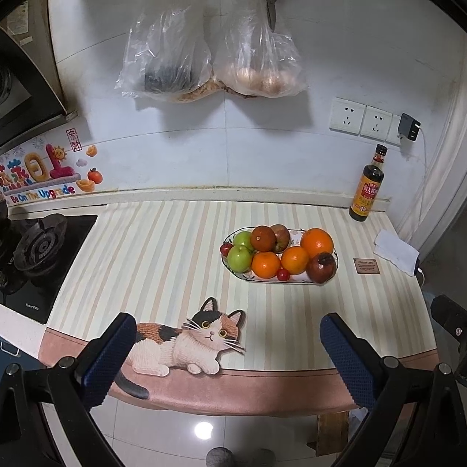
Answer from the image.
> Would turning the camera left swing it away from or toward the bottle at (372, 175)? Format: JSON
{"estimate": "away from"}
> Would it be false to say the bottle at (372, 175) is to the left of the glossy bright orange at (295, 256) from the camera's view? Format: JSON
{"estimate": "yes"}
